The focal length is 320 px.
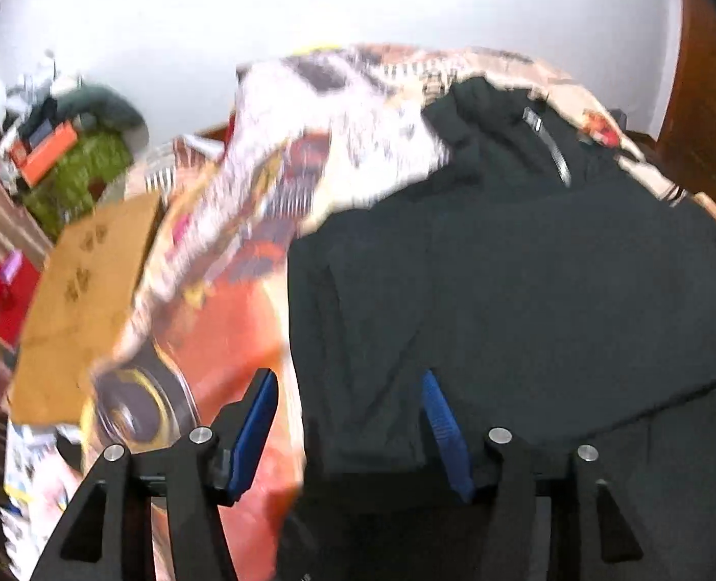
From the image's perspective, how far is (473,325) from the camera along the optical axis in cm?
18.7

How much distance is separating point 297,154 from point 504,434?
384 millimetres

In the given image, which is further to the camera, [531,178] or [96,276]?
[96,276]

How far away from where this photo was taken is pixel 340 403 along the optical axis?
7.03 inches

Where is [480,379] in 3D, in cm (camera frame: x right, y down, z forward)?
(7.1, 5.1, 16.6)

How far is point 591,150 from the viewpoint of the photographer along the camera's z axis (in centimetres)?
25.8

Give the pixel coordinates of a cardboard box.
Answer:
[79, 293]

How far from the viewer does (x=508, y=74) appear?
17.75 inches

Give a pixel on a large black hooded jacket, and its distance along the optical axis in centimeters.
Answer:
[528, 283], 19.5 centimeters

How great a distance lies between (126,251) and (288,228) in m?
0.366

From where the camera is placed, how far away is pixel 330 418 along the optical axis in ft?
0.575

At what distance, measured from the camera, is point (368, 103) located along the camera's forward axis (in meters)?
0.423

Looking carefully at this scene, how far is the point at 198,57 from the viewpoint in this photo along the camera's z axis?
90.5 centimetres

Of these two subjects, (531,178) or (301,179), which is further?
(301,179)

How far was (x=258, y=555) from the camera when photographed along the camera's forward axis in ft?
0.461

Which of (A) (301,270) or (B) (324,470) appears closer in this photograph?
(B) (324,470)

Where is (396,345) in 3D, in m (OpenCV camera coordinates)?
(0.024, 0.034, 0.191)

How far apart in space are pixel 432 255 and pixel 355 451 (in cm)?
14.2

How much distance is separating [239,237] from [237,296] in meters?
0.099
